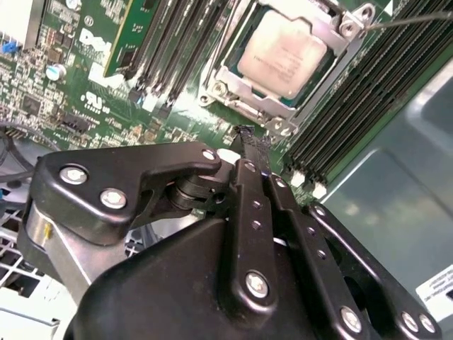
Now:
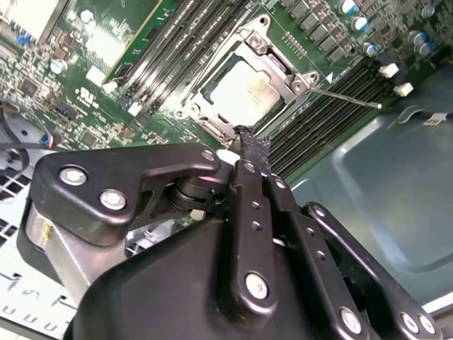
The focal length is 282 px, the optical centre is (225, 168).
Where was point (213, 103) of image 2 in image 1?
[243, 76]
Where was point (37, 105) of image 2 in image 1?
[44, 123]
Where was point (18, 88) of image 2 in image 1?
[20, 109]
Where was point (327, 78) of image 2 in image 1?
[386, 9]
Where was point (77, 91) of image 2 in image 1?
[83, 97]
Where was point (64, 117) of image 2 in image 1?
[75, 131]
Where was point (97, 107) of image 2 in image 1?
[108, 111]
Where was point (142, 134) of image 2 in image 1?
[165, 134]
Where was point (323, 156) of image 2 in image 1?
[392, 115]
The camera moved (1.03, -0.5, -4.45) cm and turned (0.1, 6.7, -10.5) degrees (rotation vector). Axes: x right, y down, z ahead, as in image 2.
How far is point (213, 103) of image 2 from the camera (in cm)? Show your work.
Match in image 1: (243, 76)
Lens distortion: small
Without the rotation = (243, 76) rotated by (-0.1, -6.7, 10.5) degrees = (227, 79)
Parallax in y = 79 - 103 = -24 px
Pixels from centre = 79 - 168 = -89 px
Depth = (focal length * move down - pixels from centre * move ahead) / parallax = (282 * (-0.5) - (-89) * (-4.45)) / (-24) = (-141 - 396.05) / (-24) = -537.05 / (-24) = 22.4 cm
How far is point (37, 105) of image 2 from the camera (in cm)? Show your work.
Match in image 1: (44, 123)
Lens distortion: small
Without the rotation = (44, 123) rotated by (-0.1, -6.7, 10.5) degrees = (6, 81)
Parallax in x = 6 - 37 = -31 px
Pixels from centre = 6 - 225 = -219 px
Depth = (focal length * move right - pixels from centre * move ahead) / parallax = (282 * 1.03 - (-219) * (-4.45)) / (-31) = (290.46 - 974.55) / (-31) = -684.09 / (-31) = 22.1 cm
